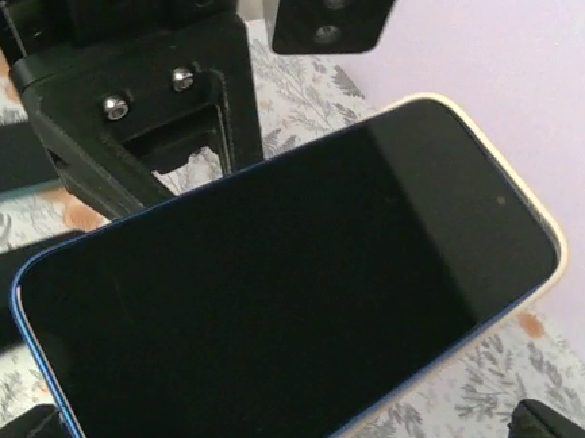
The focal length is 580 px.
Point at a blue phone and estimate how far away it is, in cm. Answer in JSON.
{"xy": [257, 308], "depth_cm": 14.1}
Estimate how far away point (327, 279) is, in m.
0.150
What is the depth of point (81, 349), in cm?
12.6
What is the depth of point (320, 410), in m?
0.136
